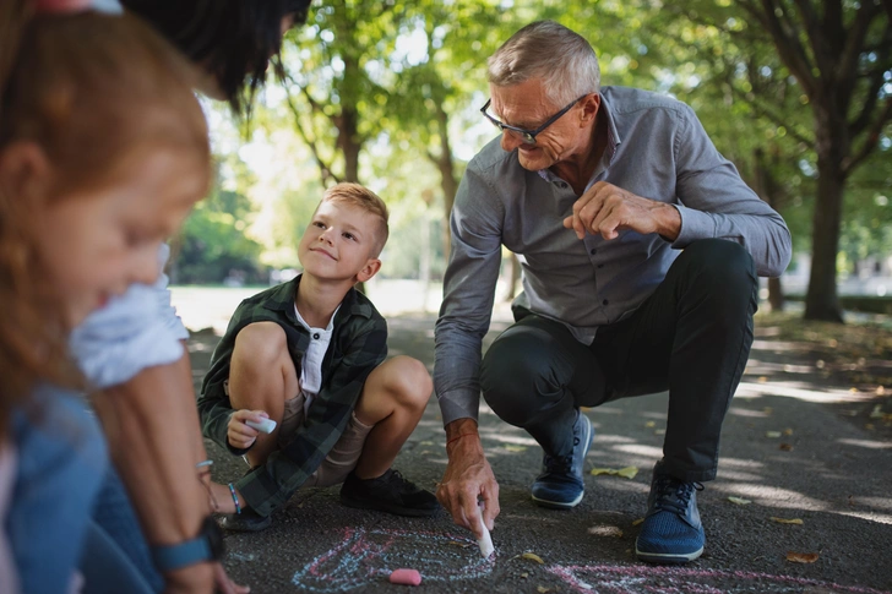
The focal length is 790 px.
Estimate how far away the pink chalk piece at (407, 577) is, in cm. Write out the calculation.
Edges: (389, 575), (422, 578)
Physical span ≈ 8.7 cm
Apparent span = √((422 - 389)² + (578 - 575)²) = 33 px
Distance from the camera = focal length × physical span / apparent span = 790 × 8.7 / 33 = 208.3 cm
